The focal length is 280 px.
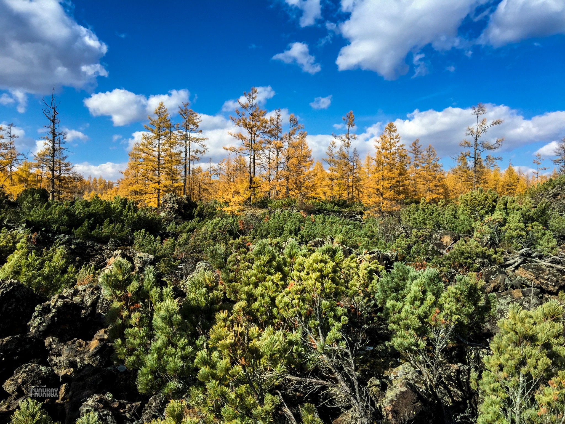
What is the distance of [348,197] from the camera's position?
33.5 meters

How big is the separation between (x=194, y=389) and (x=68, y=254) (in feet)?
26.1

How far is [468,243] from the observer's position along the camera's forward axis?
877cm

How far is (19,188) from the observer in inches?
975

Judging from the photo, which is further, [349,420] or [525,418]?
[349,420]

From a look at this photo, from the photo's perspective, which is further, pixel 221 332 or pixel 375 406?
pixel 375 406

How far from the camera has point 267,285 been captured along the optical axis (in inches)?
132

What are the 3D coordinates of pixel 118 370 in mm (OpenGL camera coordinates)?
(-1947, -1881, -3369)

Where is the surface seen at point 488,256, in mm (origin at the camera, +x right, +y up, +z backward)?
(6623, -1444, -9156)

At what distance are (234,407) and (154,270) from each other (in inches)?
120

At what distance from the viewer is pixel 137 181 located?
3073cm

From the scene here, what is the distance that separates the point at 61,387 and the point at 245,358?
2.35 meters

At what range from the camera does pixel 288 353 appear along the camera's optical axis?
2.71 meters

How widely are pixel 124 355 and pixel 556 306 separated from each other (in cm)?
430

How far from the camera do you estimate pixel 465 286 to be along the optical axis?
3.96 metres

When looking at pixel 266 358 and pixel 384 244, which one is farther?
pixel 384 244

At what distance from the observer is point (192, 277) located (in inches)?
157

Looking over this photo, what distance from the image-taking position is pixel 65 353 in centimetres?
369

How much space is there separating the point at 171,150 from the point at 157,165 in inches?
72.7

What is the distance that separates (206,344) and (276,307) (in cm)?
84

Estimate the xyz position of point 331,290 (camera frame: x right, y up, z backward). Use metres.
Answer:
(0.54, -0.88, -3.18)

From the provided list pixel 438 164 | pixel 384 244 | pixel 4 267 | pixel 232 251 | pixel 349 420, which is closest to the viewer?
pixel 349 420

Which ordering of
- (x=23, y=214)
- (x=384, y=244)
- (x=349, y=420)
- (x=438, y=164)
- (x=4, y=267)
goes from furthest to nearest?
1. (x=438, y=164)
2. (x=23, y=214)
3. (x=384, y=244)
4. (x=4, y=267)
5. (x=349, y=420)
